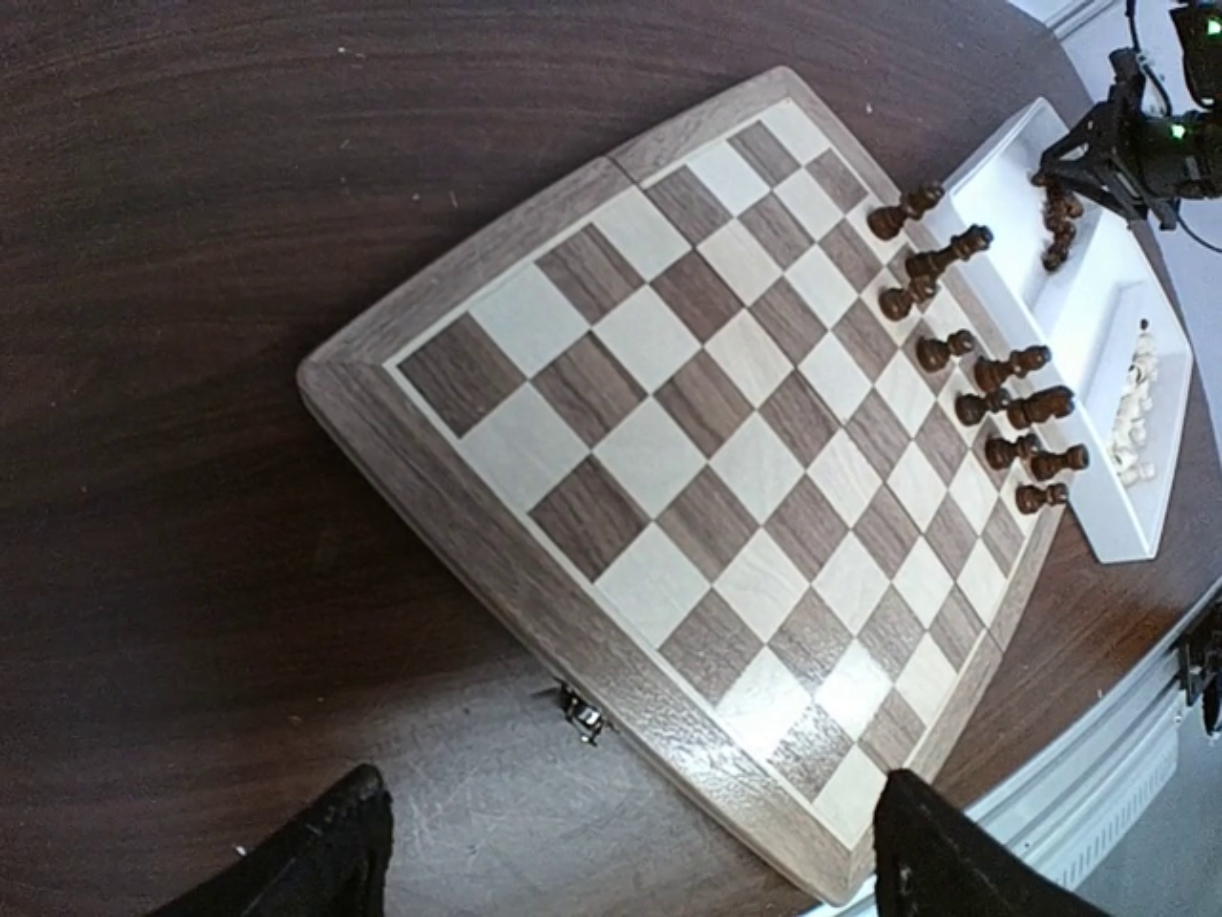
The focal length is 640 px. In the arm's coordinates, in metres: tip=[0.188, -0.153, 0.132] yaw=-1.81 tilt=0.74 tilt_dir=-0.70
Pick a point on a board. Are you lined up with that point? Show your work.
Board: pixel (646, 411)
Where the gripper would land if lowered vertically: (496, 710)
Error right in the image ~ 0.043 m
Error up in the image ~ 0.102 m
Image right, in the arm's axes = (cos(yaw), sin(yaw)) = (cos(-1.81), sin(-1.81)) = (-0.237, -0.972)
Image up, in the arm's axes = (-sin(yaw), cos(yaw)) = (0.972, -0.237)
Move = error right * image right + error up * image up = 0.043 * (-0.237, -0.972) + 0.102 * (0.972, -0.237) = (0.089, -0.066) m
New position = tip + move = (0.188, -0.153) + (0.089, -0.066) = (0.277, -0.219) m
Length of the move = sqrt(0.089**2 + (-0.066)**2) = 0.111 m
Lined up (within 0.02 m)? 0.111 >= 0.02, so no
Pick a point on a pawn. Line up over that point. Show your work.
Pawn: pixel (936, 352)
Where the gripper would land if lowered vertically: (496, 710)
Error right in the image ~ 0.185 m
Error up in the image ~ 0.148 m
Image right, in the arm's axes = (cos(yaw), sin(yaw)) = (cos(-1.81), sin(-1.81)) = (-0.237, -0.972)
Image up, in the arm's axes = (-sin(yaw), cos(yaw)) = (0.972, -0.237)
Move = error right * image right + error up * image up = 0.185 * (-0.237, -0.972) + 0.148 * (0.972, -0.237) = (0.100, -0.215) m
New position = tip + move = (0.188, -0.153) + (0.100, -0.215) = (0.288, -0.368) m
Length of the move = sqrt(0.100**2 + (-0.215)**2) = 0.237 m
Lined up before the move (within 0.02 m)? 0.237 >= 0.02, so no
